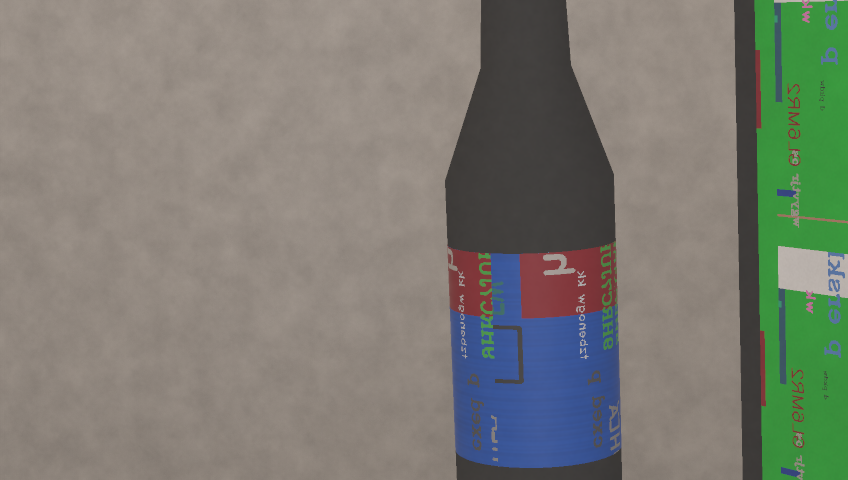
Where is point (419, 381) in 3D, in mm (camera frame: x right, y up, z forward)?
(-7, -231, 2984)

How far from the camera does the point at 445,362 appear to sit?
9.749 ft

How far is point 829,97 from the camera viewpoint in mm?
524

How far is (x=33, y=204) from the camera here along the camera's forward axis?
3066mm

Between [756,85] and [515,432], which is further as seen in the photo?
[515,432]

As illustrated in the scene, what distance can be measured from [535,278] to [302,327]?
2400 mm

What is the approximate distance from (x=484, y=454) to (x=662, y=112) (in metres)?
2.254

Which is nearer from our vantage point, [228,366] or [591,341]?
[591,341]

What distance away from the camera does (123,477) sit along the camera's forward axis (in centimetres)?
310.4

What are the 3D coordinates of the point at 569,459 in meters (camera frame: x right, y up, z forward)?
(0.050, -0.076, 0.634)

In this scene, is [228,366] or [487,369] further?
[228,366]

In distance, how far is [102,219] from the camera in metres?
3.046

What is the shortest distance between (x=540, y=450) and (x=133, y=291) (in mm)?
2479

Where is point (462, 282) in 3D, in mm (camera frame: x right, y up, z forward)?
(13, -15, 638)

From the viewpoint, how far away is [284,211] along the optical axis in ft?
9.797

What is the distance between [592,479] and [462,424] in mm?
50

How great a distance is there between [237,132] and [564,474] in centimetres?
238.8

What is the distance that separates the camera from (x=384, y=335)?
2984mm

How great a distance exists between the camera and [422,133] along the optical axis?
2925mm

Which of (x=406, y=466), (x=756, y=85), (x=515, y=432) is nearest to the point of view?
(x=756, y=85)

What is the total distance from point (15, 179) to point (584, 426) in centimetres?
254.6

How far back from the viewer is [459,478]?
2.156 ft

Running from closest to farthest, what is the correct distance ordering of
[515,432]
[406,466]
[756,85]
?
[756,85]
[515,432]
[406,466]
